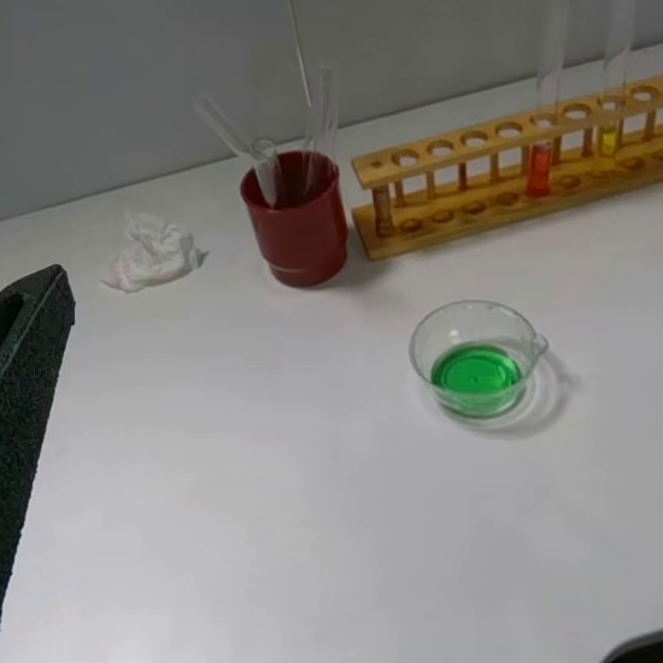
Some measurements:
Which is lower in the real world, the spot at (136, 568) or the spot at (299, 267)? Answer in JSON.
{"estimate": "spot at (136, 568)"}
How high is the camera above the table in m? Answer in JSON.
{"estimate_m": 0.454}
